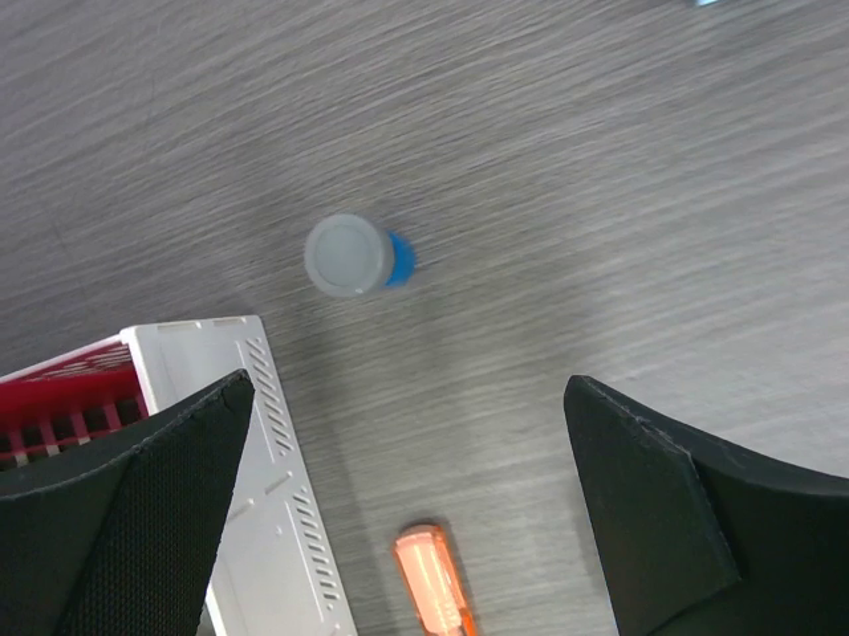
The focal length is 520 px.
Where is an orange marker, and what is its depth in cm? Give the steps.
Pixel: (429, 570)
Edges: (410, 592), (458, 576)
Size in the image = √((458 − 410)² + (592 − 576)²) = 51 px
True size ≈ 2.4 cm
Depth = focal length × true size ÷ size in the image = 520 × 2.4 ÷ 51 = 24.5 cm
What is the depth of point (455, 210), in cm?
24.9
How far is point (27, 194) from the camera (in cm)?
30.2
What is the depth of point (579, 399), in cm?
14.0
